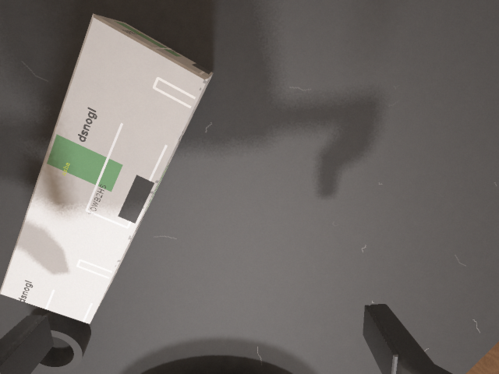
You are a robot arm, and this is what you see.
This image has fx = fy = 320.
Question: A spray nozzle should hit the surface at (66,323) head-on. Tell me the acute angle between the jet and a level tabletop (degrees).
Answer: 4

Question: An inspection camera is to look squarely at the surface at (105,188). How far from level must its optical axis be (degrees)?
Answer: 90

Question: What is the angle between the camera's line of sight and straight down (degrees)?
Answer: 23

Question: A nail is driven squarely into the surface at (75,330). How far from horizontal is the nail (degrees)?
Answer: 4

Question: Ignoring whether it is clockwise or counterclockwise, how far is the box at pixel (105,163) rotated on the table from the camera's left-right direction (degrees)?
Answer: 61

